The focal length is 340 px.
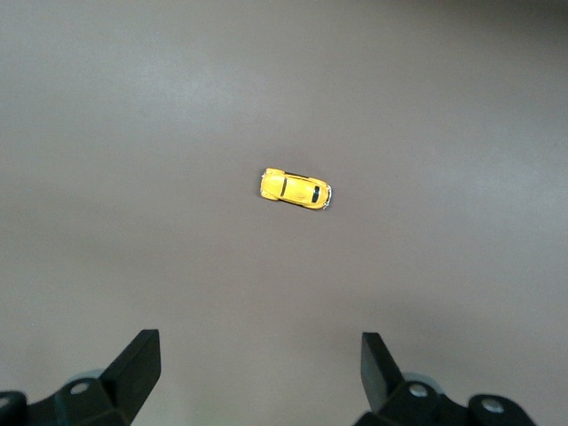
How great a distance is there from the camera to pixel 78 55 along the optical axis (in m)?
0.55

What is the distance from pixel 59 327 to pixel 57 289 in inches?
2.74

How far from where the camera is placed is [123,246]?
577mm

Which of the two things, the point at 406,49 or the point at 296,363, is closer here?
the point at 406,49

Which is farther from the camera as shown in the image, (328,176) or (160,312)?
(160,312)

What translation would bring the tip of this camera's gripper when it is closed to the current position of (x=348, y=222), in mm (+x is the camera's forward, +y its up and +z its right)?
(387, 47, 110)

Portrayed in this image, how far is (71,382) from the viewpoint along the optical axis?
4.41 inches

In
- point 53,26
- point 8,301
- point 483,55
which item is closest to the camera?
point 483,55

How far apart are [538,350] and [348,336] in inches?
11.96

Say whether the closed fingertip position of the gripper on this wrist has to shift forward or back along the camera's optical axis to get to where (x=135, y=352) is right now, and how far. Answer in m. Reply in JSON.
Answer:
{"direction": "back", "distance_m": 0.036}

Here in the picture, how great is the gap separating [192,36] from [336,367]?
0.58 m

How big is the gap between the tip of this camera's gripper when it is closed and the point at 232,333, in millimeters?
447

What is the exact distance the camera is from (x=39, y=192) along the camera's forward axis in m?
0.57

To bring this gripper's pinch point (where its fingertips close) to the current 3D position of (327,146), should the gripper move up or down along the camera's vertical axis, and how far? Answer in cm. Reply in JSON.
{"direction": "up", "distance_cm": 16.6}

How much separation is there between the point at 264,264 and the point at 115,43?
428 mm

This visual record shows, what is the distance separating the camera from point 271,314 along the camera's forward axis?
57.3 centimetres

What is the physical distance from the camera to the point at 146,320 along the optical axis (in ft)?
1.93

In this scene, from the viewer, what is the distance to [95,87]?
0.55m

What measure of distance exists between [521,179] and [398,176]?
189 mm

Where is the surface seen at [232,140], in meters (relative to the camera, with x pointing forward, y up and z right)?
(0.550, 0.118, -0.085)

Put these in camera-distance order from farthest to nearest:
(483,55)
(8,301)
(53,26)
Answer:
(8,301) > (53,26) > (483,55)

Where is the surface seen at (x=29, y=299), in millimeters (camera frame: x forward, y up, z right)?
(597, -150, -450)

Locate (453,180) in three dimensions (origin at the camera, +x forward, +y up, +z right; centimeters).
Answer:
(53.4, 5.3, 26.1)

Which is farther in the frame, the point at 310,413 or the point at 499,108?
the point at 310,413

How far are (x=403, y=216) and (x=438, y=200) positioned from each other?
61 mm

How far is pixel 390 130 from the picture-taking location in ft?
1.75

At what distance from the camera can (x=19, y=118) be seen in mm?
564
